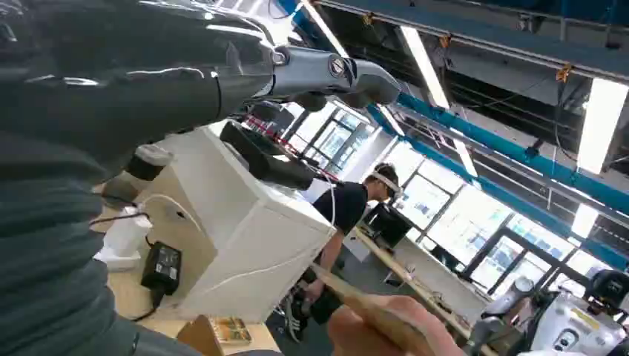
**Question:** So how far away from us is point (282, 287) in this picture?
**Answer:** The camera is 0.592 m from point (282, 287).

